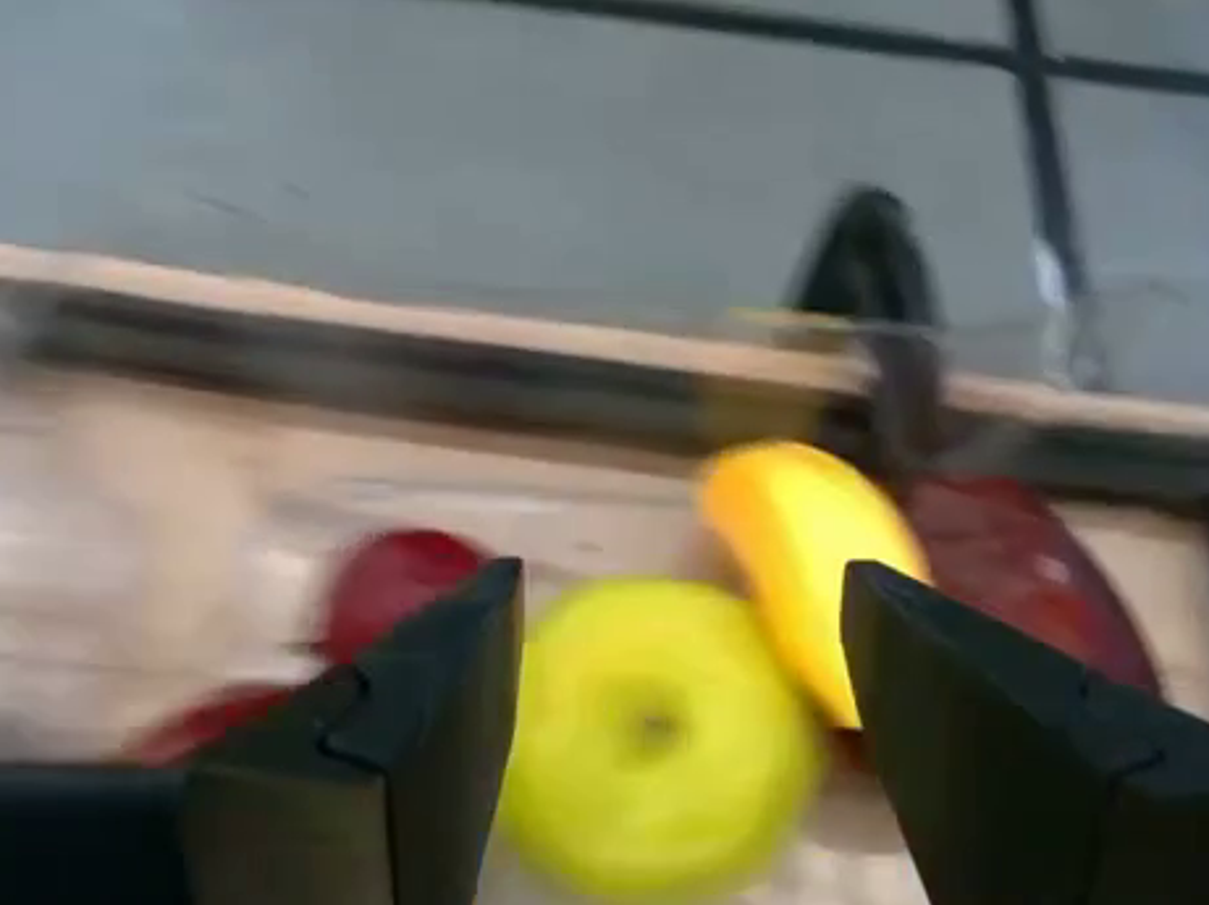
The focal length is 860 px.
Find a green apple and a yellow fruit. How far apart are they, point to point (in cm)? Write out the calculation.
Green apple: pixel (643, 733), depth: about 16.2 cm
Yellow fruit: pixel (806, 562), depth: about 17.3 cm
Difference in the image plane: about 4.5 cm
Depth difference = 17.3 - 16.2 = 1.1 cm
Total distance = sqrt(difference in the image plane^2 + depth difference^2) = sqrt(4.5^2 + 1.1^2) = 4.6 cm
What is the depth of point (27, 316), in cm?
26.8
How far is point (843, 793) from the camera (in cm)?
22.7
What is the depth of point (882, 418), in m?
0.254
